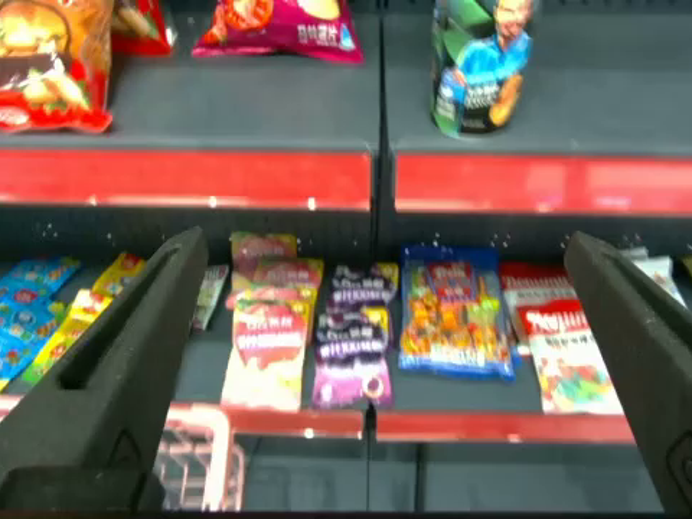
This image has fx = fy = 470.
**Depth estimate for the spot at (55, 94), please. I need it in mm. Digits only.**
356

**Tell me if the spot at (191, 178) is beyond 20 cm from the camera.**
Yes

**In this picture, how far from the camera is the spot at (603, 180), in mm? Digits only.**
322

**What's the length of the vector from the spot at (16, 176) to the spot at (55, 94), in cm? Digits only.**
7.0

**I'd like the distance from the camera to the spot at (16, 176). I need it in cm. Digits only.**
36.5

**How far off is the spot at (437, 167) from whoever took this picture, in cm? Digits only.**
33.0

